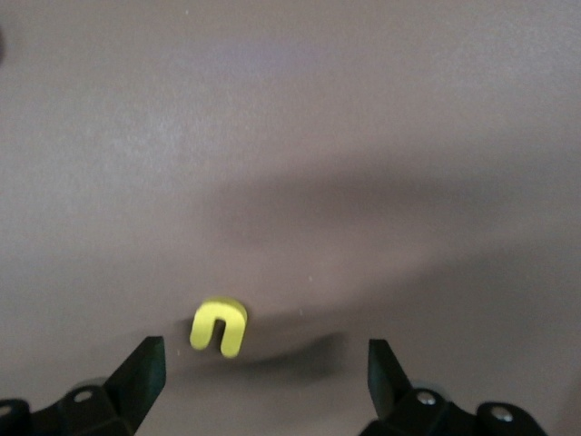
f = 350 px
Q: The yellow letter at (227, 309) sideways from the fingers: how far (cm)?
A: Left: 2 centimeters
